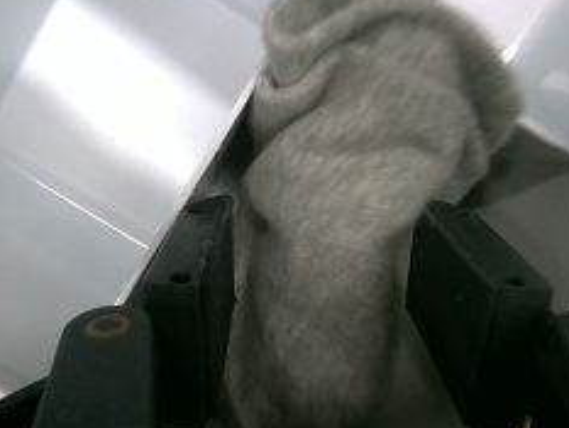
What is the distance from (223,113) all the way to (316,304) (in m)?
0.071

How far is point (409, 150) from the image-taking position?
0.285 ft

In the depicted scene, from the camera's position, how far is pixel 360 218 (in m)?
0.087

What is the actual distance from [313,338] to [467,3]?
0.103m

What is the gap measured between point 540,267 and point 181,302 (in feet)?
0.210

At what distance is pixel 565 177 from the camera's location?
10.2cm

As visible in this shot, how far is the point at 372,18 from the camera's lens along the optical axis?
8.5cm

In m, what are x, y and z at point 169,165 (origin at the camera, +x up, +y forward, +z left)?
(0.014, 0.148, 0.032)

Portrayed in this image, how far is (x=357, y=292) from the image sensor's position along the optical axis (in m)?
0.091

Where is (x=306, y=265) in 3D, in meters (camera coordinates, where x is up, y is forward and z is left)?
(-0.009, 0.096, -0.004)

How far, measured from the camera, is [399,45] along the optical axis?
0.086 m

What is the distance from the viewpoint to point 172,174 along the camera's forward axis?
14.8 cm

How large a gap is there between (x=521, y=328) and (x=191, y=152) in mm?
102

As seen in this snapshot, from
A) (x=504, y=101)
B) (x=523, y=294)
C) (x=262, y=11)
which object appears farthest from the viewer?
(x=262, y=11)

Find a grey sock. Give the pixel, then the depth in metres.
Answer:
(350, 113), 0.095 metres

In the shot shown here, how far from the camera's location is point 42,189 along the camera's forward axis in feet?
0.477

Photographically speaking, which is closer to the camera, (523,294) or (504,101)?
(523,294)

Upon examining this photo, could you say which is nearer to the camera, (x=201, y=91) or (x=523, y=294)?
(x=523, y=294)
